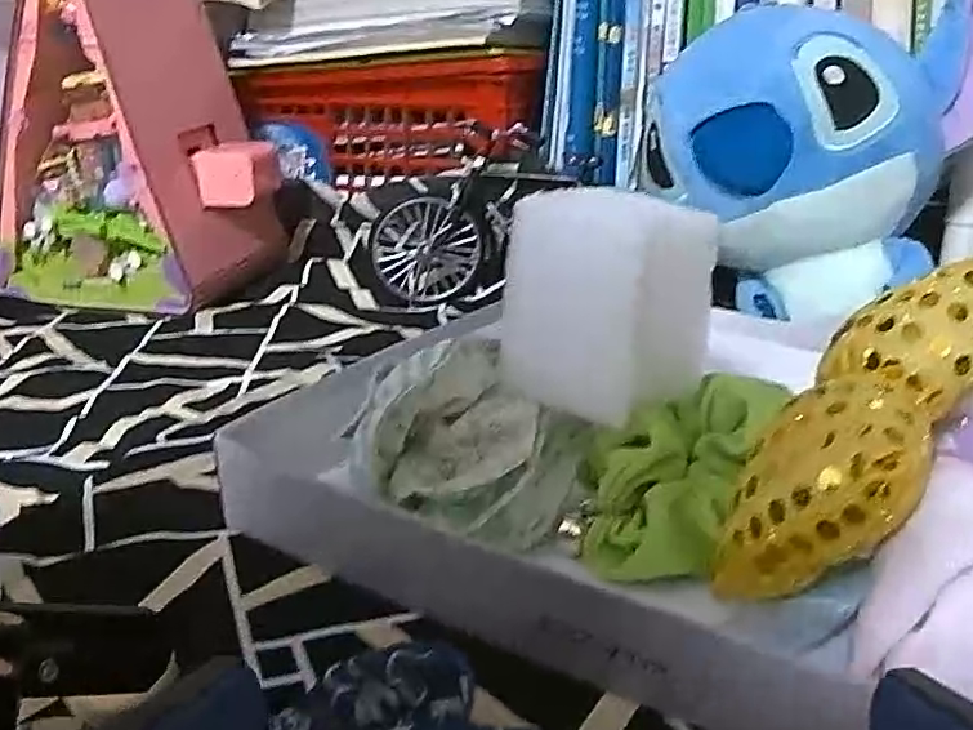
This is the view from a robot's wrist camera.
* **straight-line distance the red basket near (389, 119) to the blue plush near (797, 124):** 0.292 m
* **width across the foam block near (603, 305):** 0.062 m
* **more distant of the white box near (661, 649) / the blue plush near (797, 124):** the blue plush
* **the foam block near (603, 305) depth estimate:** 0.275 m
